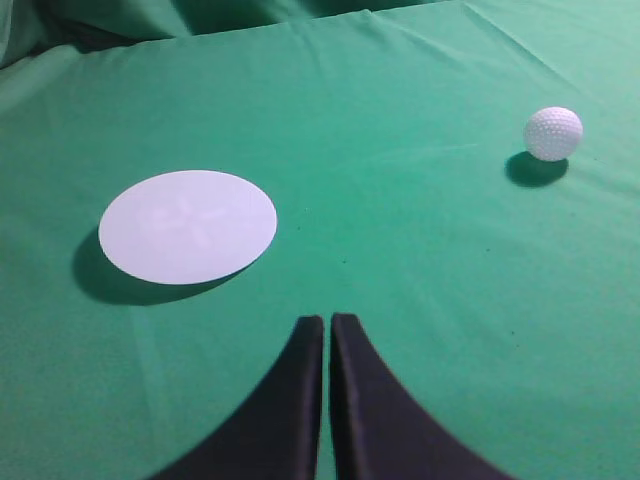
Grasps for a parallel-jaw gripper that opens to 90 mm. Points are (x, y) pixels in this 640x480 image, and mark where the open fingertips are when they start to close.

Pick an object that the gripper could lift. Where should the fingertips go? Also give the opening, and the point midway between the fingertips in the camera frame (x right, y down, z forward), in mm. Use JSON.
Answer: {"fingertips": [[499, 157], [602, 144]], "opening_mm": 78, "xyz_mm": [174, -54, 373]}

